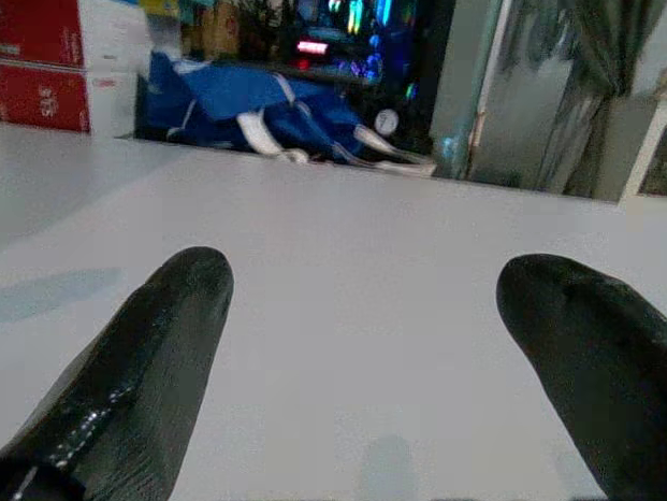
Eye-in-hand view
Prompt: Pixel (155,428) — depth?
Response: I'd say 6.4 centimeters.

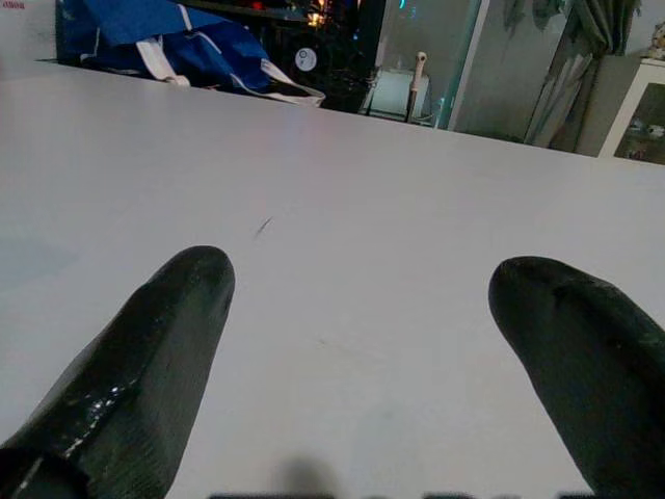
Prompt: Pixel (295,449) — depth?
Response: I'd say 13.8 centimeters.

